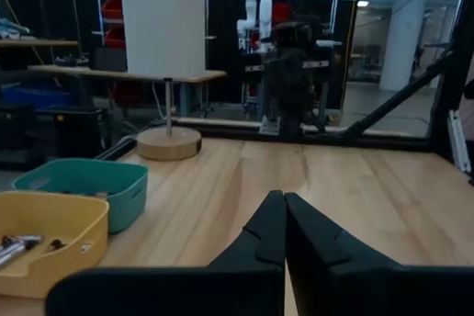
Determine whether the yellow tray at x=64, y=218 is within 80 centimeters of the end-effector fingertips. Write 1 for yes and 0 for no.
1
Sideways move to line up with the teal plastic tray at x=74, y=176, please.
Probably 28.9 centimeters left.
For this image, determine the depth of the teal plastic tray at x=74, y=176.
Approximately 45.3 centimeters.
